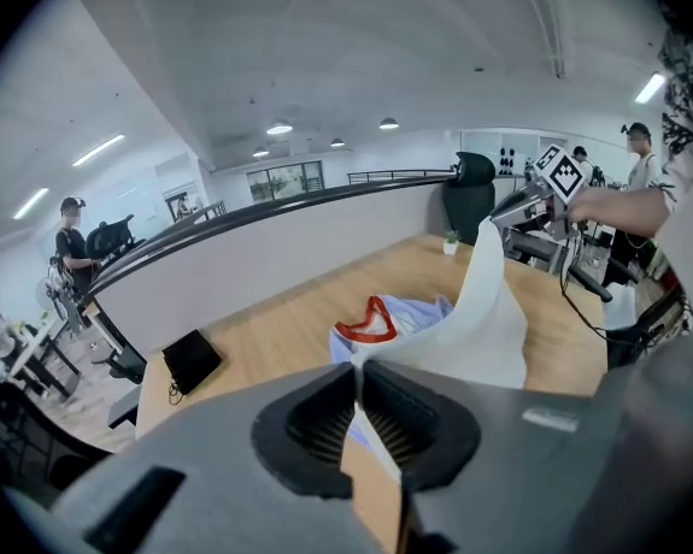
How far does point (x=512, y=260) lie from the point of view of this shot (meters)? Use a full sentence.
Point (x=512, y=260) sits 0.545 meters from the camera.
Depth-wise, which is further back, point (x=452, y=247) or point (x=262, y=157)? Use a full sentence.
In this photo, of point (x=452, y=247) and point (x=262, y=157), the more distant one is point (x=262, y=157).
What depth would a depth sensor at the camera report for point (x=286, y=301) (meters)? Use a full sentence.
The camera sees point (x=286, y=301) at a depth of 0.530 meters.
